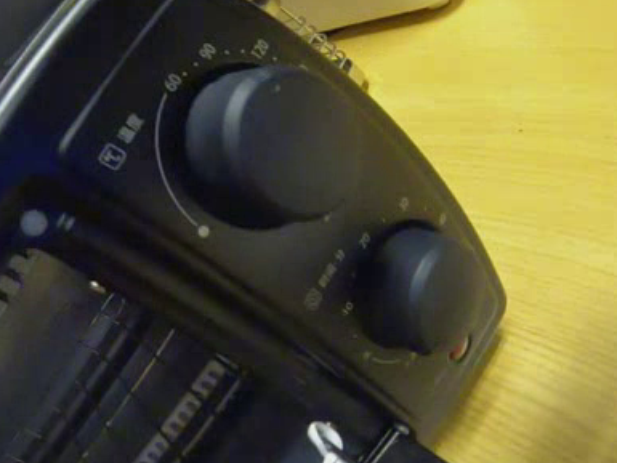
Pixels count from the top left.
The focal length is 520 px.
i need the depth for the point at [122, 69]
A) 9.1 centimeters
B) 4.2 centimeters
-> A)
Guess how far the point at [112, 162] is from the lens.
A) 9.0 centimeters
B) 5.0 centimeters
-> A)
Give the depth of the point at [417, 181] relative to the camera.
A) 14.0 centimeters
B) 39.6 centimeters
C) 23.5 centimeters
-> A)
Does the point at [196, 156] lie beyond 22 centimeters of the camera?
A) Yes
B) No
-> B)
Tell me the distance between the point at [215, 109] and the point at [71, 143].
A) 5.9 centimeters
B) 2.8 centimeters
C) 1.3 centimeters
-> B)
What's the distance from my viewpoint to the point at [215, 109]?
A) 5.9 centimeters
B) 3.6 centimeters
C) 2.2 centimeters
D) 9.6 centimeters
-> D)
